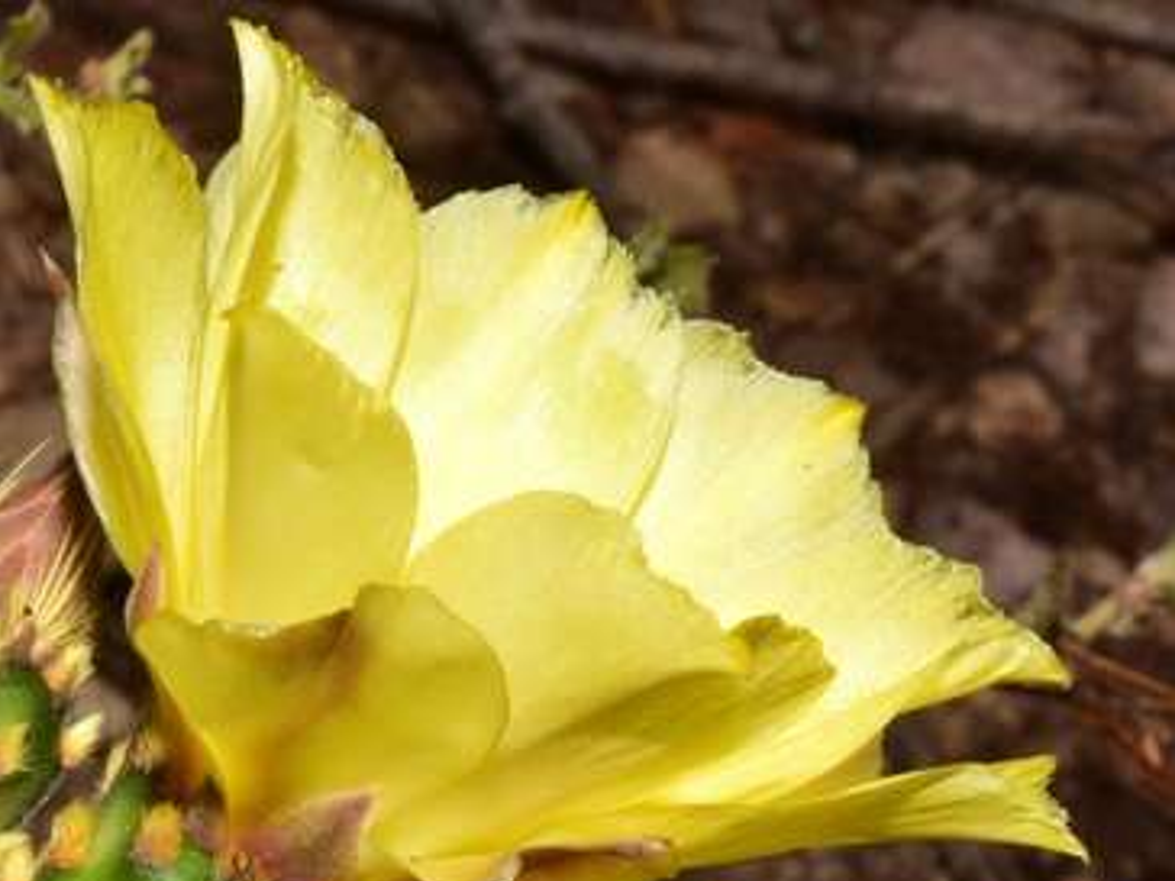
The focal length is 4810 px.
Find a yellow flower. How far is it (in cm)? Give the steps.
Location: (492, 530)
Opposite edges: (37, 95), (1073, 850)
Size in the image = √((1073 - 37)² + (850 - 95)²) = 1282 px
Real size ≈ 7.8 cm
Depth = focal length × real size / size in the image = 4810 × 7.8 / 1282 = 29.3 cm
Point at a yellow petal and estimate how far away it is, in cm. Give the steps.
Location: (130, 314)
Opposite edges: (117, 101), (169, 566)
Size in the image = √((169 - 117)² + (566 - 101)²) = 468 px
Real size ≈ 2.8 cm
Depth = focal length × real size / size in the image = 4810 × 2.8 / 468 = 28.8 cm
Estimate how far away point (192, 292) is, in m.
0.288
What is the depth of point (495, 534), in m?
0.283
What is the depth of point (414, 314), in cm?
31.1
